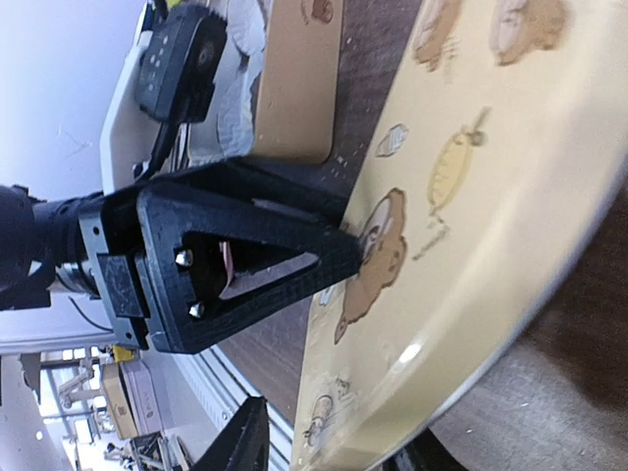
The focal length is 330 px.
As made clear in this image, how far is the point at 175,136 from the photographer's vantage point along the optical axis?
13.9cm

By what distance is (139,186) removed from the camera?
5.04 inches

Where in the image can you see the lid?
(509, 196)

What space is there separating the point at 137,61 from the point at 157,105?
0.024 metres

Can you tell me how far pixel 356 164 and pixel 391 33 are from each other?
7.3cm

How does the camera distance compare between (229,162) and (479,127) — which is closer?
(479,127)

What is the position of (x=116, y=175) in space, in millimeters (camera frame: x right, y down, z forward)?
(-88, -25, 125)

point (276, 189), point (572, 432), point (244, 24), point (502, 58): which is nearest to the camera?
point (502, 58)

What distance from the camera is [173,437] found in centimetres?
61.3

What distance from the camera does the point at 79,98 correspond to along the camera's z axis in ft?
1.976

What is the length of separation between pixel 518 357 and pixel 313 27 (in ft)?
0.625

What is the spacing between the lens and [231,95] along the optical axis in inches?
10.04

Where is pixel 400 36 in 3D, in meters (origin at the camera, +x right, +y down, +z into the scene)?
(0.041, -0.099, 0.145)

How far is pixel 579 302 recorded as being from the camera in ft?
0.296

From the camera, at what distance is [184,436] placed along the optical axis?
516 mm

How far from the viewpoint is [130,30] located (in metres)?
0.629

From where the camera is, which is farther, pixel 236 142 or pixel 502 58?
pixel 236 142

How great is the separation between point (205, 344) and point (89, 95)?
798 mm
